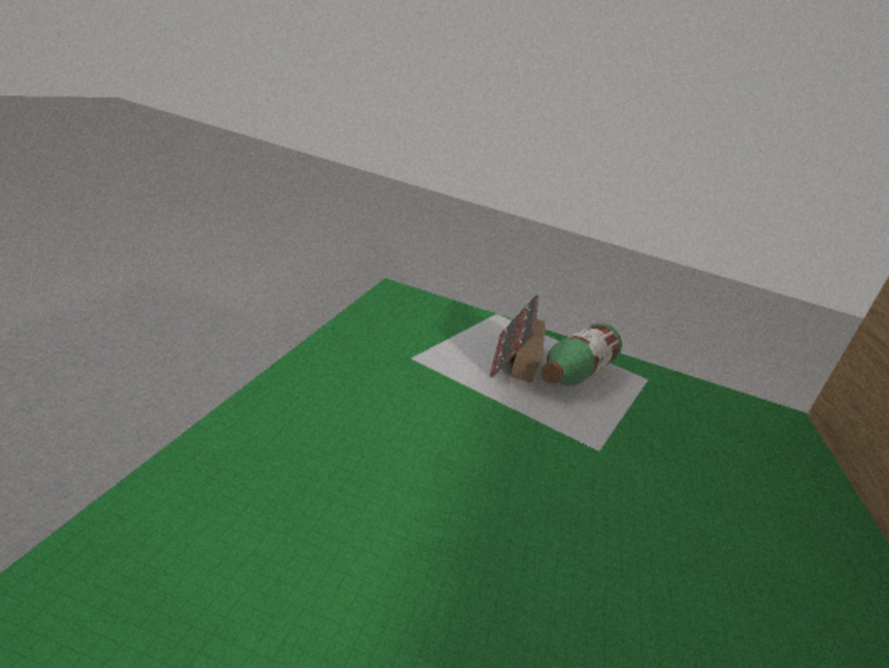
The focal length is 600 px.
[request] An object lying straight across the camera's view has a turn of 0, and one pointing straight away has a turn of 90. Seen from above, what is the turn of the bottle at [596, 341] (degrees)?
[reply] 54
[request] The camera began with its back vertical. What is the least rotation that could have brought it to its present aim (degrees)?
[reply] 23
